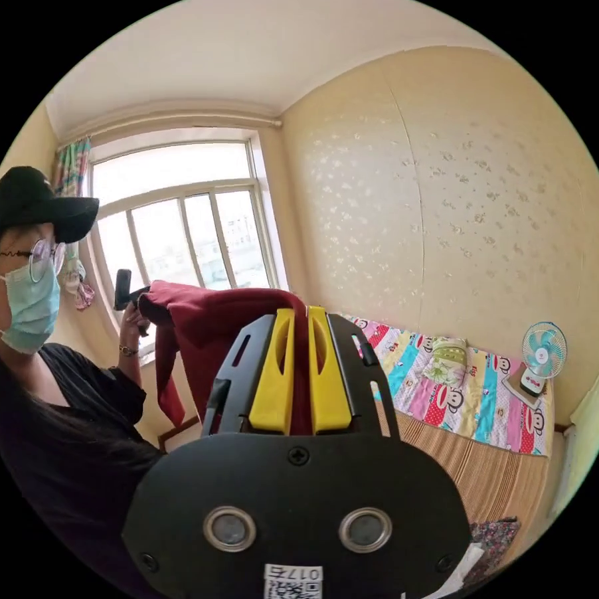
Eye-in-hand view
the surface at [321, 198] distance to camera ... 65.9 in
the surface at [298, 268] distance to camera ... 82.3 in
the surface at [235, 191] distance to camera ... 66.7 in
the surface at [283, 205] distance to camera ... 73.3 in
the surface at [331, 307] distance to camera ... 80.8 in
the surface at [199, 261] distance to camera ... 62.2 in
